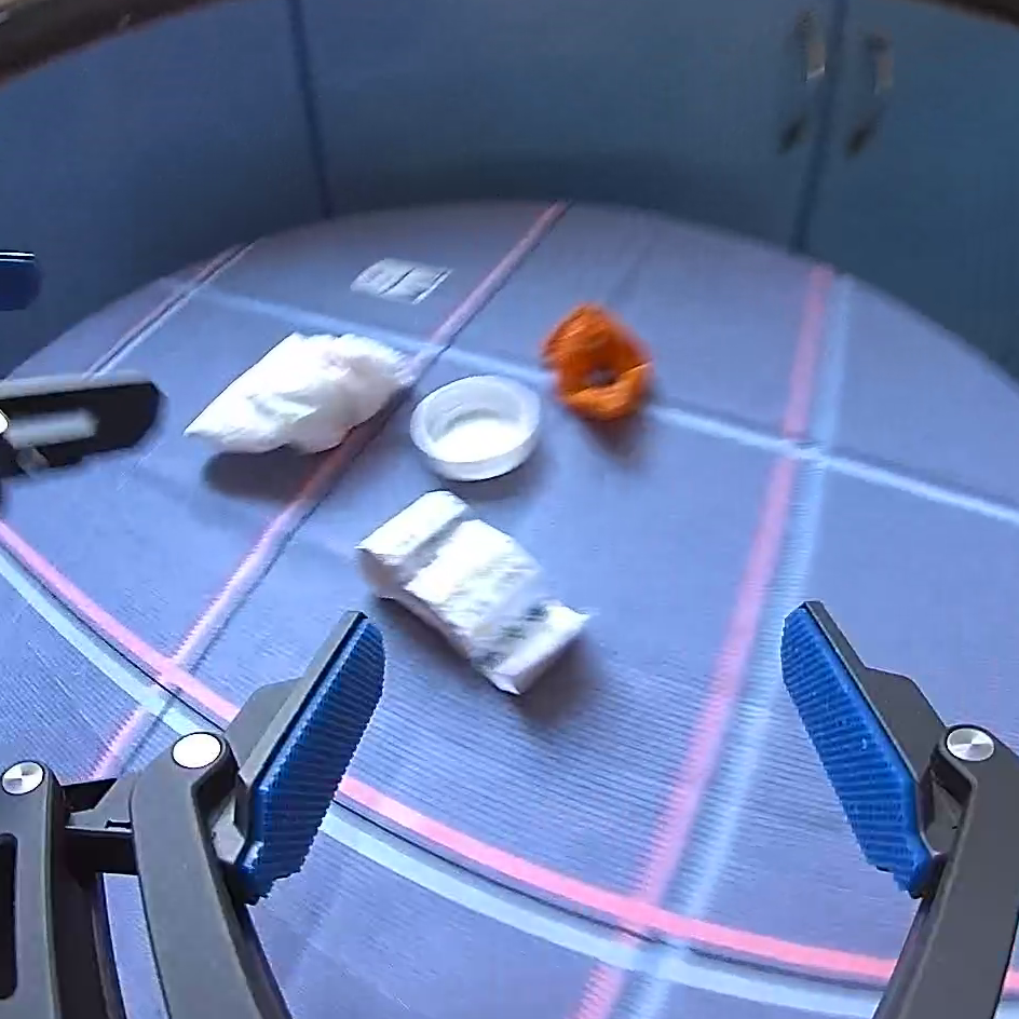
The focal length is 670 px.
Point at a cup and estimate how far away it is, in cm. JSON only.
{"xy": [474, 428], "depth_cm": 23.2}
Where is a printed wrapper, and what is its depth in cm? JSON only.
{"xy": [474, 583], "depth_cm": 17.3}
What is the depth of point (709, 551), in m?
0.20
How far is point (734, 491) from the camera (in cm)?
21.8
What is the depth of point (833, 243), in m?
0.54
